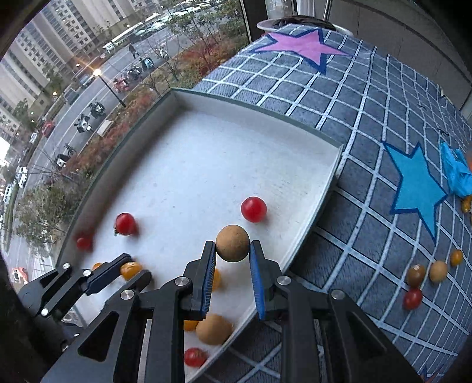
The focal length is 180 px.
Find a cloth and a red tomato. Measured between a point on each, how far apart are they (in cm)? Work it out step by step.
Cloth: at (369, 118), depth ≈ 16.2 cm
Red tomato: at (254, 209), depth ≈ 13.7 cm
Gap in the image plane ≈ 19.2 cm
Depth gap = 16.2 - 13.7 = 2.5 cm
Distance = √(gap in the image plane² + depth gap²) = √(19.2² + 2.5²) = 19.4 cm
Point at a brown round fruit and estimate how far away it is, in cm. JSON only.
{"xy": [232, 243], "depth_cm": 11.3}
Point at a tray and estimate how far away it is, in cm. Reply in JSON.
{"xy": [324, 187], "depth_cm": 11.7}
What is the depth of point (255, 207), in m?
0.14
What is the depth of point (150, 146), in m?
0.20
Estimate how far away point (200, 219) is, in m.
0.16
